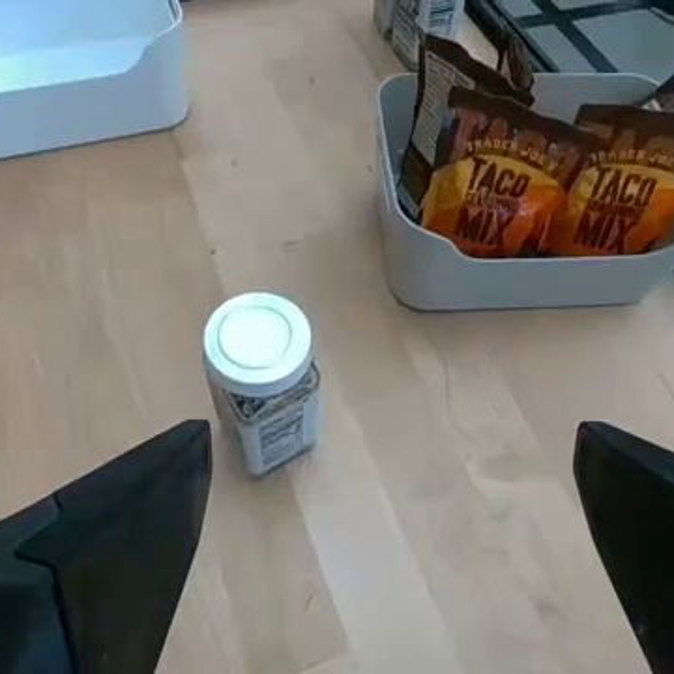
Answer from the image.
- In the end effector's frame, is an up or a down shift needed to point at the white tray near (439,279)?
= down
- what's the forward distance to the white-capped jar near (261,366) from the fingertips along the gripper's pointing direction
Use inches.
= 5.1
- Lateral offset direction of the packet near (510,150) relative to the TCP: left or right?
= right
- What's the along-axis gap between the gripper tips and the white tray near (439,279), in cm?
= 24.7
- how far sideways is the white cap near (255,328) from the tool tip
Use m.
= left 0.045
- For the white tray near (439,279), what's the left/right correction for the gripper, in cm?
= right 4.8
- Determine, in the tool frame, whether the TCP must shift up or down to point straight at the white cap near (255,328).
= down
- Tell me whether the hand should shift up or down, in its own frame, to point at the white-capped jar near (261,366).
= down
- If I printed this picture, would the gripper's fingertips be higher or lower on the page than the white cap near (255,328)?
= lower
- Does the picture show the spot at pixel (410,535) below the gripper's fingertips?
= yes
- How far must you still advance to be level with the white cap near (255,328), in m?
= 0.142
